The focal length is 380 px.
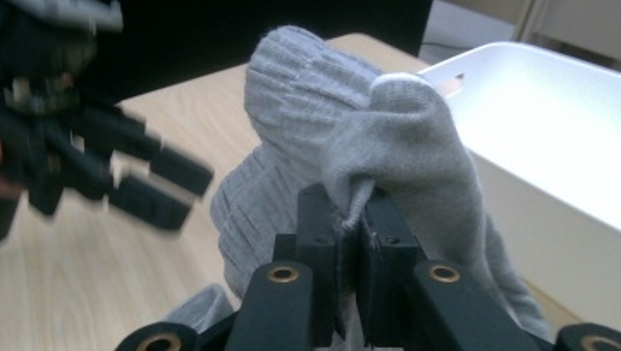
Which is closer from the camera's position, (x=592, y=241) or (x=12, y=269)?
(x=592, y=241)

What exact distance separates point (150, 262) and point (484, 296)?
292 mm

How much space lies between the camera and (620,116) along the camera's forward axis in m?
0.37

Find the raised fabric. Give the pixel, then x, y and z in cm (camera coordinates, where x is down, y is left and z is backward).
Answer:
[408,152], at (-0.6, -2.6, -10.1)

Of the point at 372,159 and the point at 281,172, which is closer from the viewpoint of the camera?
the point at 372,159

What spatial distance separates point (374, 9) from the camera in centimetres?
126.4

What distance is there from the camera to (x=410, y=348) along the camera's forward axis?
0.07 metres

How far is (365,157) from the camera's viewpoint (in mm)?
98

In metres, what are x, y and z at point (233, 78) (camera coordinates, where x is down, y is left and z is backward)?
(-0.139, 0.111, -0.538)

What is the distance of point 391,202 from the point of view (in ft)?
0.31

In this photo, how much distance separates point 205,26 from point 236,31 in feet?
0.29

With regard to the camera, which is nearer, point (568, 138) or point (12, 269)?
point (12, 269)

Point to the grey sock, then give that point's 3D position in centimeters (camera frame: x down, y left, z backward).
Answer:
(346,128), at (-1.3, -1.0, -10.8)

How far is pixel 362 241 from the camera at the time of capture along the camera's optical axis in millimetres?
86

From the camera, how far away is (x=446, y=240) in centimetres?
11.8

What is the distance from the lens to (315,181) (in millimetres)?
122

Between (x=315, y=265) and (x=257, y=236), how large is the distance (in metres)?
0.09

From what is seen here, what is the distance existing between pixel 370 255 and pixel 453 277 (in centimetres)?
1.7

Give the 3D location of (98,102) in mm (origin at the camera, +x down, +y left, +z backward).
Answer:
(-47, 137, -241)
